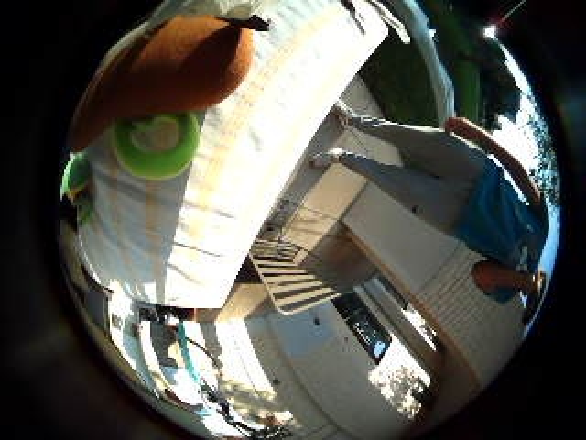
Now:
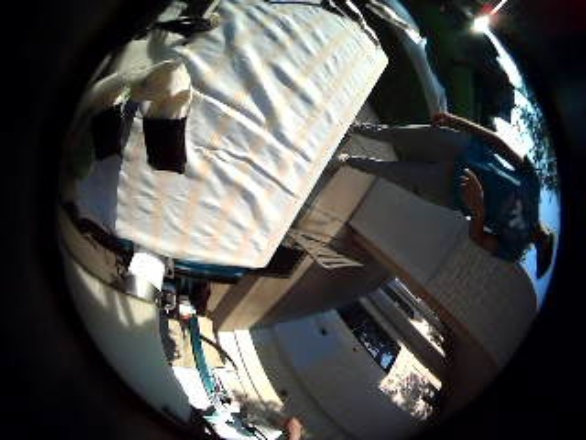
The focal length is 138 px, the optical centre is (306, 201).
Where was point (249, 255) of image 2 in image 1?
[201, 301]
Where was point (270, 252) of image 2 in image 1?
[221, 298]
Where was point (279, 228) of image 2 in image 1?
[221, 283]
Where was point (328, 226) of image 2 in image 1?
[318, 224]
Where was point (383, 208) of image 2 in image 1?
[378, 206]
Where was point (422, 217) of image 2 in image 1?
[419, 221]
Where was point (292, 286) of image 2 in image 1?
hidden
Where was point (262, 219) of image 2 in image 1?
[198, 279]
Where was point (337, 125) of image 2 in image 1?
[277, 153]
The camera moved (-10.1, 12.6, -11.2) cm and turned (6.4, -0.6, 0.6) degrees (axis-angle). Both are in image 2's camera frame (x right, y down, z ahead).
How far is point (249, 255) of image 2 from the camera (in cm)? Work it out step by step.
In image 1: (201, 301)
Lens distortion: too large to triangulate
Estimated depth ≈ 30.8 cm
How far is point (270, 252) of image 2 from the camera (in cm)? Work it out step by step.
In image 1: (221, 298)
Lens distortion: too large to triangulate
Estimated depth ≈ 33.4 cm
